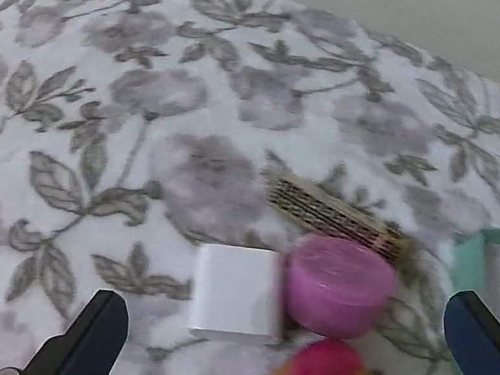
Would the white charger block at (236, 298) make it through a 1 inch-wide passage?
No

